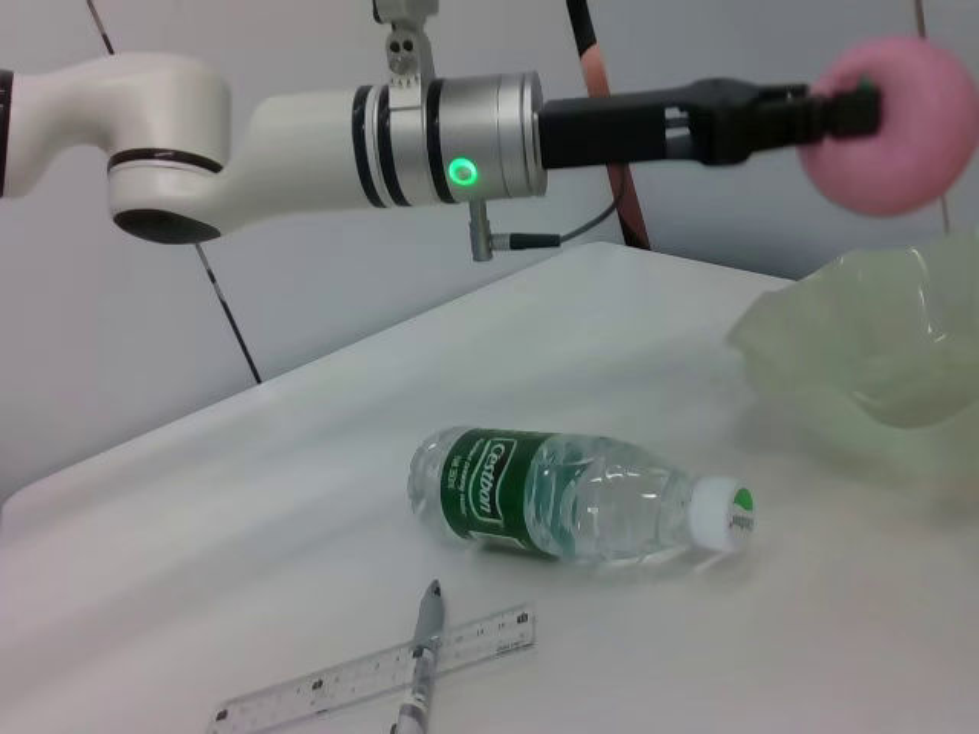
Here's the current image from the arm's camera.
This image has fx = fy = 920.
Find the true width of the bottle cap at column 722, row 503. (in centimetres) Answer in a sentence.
The bottle cap at column 722, row 503 is roughly 2.8 centimetres across.
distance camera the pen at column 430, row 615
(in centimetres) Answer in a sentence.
In this image, the depth of the pen at column 430, row 615 is roughly 43.4 centimetres.
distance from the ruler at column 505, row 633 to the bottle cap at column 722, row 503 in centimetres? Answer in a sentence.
The actual distance between the ruler at column 505, row 633 and the bottle cap at column 722, row 503 is close to 11.4 centimetres.
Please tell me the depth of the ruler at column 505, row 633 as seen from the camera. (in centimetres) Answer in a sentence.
Relative to the camera, the ruler at column 505, row 633 sits at a depth of 41.8 centimetres.
